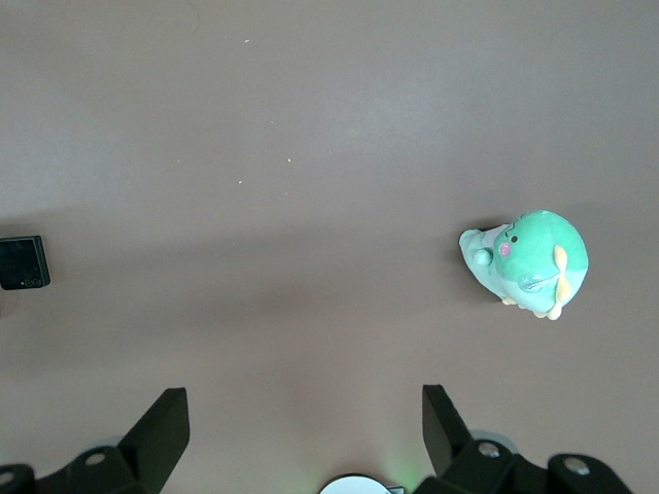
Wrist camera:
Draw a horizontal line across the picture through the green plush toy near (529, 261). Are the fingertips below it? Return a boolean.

True.

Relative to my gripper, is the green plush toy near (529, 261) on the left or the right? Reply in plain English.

Compared with the jaws, the green plush toy near (529, 261) is off to the right.

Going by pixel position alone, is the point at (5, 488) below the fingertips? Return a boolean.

True.

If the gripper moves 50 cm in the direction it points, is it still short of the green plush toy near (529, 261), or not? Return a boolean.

false

